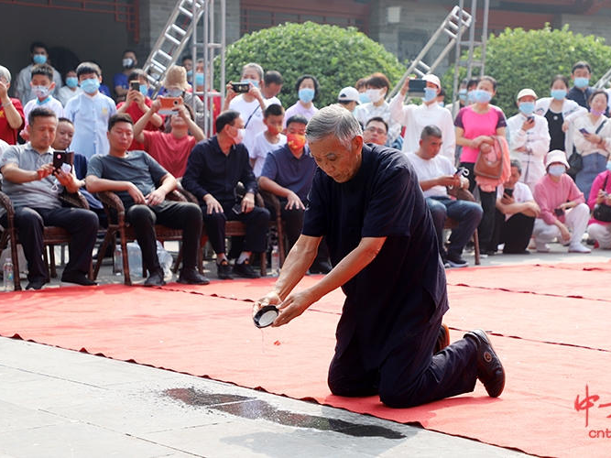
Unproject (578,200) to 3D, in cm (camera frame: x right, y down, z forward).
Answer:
(331, -35, 1241)

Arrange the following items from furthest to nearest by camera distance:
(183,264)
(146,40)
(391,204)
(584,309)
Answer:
(146,40), (183,264), (584,309), (391,204)

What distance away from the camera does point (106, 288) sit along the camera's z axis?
8555 millimetres

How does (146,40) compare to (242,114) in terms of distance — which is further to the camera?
(146,40)

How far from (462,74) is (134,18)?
6887mm

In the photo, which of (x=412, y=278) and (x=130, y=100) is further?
(x=130, y=100)

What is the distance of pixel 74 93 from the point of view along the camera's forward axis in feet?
41.3

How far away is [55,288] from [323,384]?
4.10 m

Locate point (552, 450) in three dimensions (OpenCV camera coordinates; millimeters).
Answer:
(903, 808, 3740)

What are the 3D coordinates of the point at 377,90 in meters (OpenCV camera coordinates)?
(0.82, -1.57, 11.59)

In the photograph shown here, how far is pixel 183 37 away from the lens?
15.8 metres

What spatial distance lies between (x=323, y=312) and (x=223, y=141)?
292 cm

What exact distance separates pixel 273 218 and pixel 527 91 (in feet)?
14.3

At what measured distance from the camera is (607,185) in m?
12.7

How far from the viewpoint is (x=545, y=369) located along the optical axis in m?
5.27

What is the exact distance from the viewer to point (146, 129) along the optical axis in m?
10.9

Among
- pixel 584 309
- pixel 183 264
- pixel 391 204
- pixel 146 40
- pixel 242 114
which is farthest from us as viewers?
pixel 146 40

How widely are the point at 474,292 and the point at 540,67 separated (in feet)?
41.6

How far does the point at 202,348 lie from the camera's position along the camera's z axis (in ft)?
19.2

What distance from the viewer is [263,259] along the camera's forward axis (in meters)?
9.80

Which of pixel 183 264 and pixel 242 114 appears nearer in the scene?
pixel 183 264

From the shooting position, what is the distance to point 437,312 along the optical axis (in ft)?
14.8

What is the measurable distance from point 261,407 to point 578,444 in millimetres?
1360
